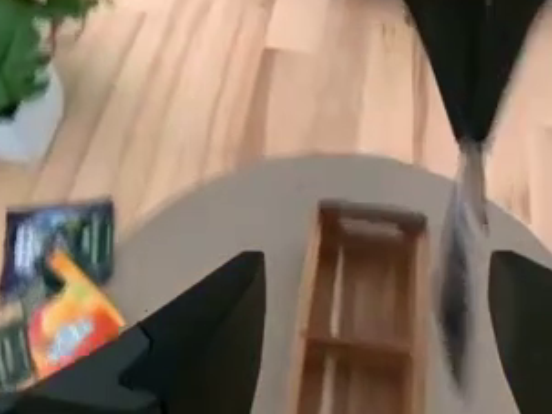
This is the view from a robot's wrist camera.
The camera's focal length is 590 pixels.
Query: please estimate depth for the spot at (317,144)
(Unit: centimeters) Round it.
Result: 47 centimetres
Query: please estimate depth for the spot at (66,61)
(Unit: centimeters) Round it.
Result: 51 centimetres
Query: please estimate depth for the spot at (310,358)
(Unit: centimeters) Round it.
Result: 38 centimetres
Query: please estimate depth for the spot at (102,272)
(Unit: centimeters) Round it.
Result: 42 centimetres
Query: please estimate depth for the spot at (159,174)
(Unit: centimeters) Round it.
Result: 46 centimetres
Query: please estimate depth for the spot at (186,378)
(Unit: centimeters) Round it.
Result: 7 centimetres
